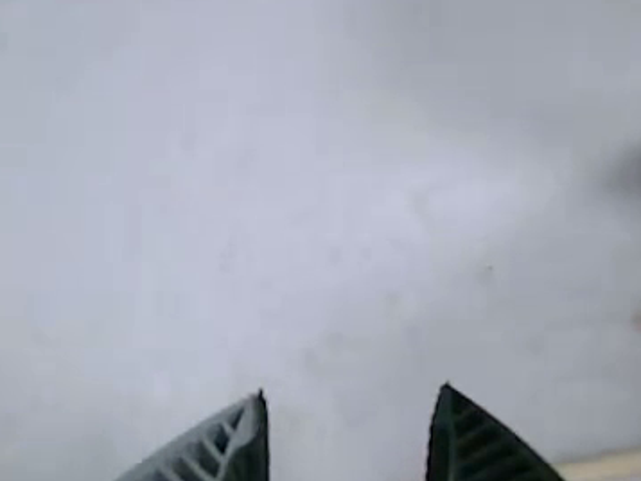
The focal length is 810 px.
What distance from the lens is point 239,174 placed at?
0.750 feet

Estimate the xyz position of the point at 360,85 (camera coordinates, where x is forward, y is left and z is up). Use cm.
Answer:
(23.8, -1.1, 4.5)

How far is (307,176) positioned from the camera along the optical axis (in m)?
0.23

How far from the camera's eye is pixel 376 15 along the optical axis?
9.89 inches

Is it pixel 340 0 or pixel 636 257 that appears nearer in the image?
pixel 636 257

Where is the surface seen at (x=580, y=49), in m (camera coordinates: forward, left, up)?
(0.233, -0.073, 0.054)

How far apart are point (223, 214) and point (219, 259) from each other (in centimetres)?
1.4

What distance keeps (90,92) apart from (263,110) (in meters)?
0.06

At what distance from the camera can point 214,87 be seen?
247mm

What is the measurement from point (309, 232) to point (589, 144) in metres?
0.08

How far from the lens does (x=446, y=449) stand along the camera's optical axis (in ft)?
0.40

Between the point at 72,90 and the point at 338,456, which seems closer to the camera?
the point at 338,456

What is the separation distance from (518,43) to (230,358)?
122mm

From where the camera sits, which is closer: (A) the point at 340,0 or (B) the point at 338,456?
(B) the point at 338,456

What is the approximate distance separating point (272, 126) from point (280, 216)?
31mm

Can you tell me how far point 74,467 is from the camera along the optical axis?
193 millimetres

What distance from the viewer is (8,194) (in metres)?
0.24

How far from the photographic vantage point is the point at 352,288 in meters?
0.21

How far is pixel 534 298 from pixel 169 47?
0.14 meters

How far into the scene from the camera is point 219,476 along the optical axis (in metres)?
0.11

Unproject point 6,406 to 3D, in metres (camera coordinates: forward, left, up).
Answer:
(0.204, 0.079, -0.042)
